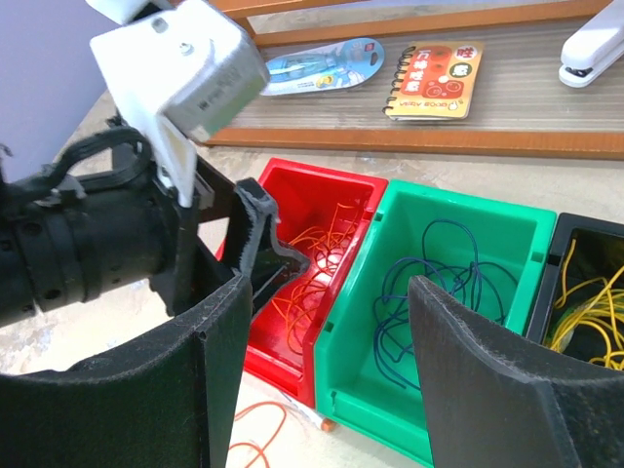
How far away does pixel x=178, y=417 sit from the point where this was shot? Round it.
The depth is 8 centimeters.
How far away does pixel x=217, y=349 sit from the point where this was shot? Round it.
The depth is 10 centimeters.
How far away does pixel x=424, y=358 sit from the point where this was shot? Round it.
The depth is 12 centimeters.
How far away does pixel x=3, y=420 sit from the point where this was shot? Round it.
The depth is 4 centimeters.
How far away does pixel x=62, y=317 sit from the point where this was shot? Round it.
The depth is 52 centimeters.
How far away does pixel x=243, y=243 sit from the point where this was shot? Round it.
The depth is 20 centimeters.
